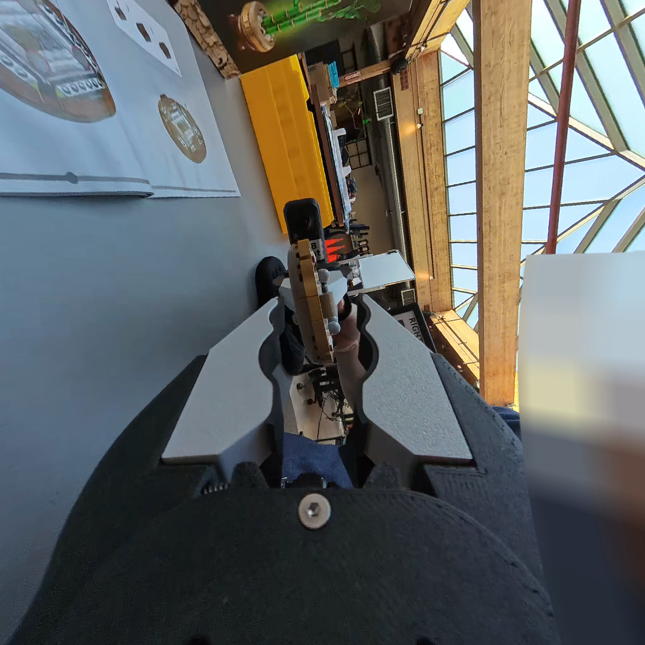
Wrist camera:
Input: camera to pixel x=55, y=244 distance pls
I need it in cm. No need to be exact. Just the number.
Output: 12
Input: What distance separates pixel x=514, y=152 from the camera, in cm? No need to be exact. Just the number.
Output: 377
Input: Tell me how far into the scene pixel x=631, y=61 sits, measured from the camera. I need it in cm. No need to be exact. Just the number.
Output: 390
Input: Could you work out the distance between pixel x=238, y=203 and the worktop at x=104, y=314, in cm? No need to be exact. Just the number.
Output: 26
